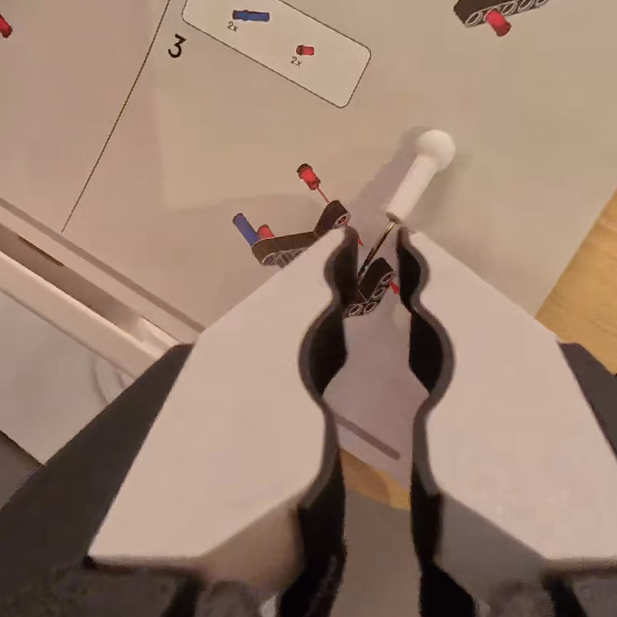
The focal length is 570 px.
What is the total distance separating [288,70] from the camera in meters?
0.155

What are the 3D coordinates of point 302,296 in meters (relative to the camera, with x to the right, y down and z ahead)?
(0.000, -0.003, 0.106)

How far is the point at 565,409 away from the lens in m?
0.079

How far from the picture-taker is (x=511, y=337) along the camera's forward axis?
9.3cm

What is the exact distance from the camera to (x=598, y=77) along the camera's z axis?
12.9cm

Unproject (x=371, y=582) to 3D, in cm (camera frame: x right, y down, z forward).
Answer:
(3.7, 14.3, 30.8)

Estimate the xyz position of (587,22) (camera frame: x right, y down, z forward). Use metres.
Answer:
(0.068, -0.069, 0.128)

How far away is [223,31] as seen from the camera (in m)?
0.159

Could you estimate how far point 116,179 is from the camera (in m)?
0.176

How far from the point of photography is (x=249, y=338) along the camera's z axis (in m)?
0.097

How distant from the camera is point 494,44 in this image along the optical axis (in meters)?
0.136

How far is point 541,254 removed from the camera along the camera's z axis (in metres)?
0.140
